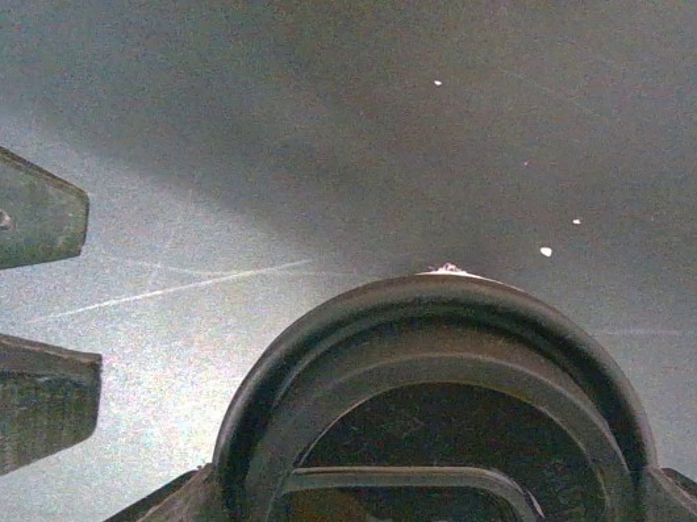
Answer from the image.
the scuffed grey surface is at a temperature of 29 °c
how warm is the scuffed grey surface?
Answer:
29 °c
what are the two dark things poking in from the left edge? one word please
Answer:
fingers
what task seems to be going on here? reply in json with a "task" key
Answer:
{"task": "unclear, maybe reaching for a round-edged object on a scratched surface"}
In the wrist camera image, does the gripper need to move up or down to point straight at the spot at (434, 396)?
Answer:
Up
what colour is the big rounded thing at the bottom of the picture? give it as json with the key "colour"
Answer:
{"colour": "black"}
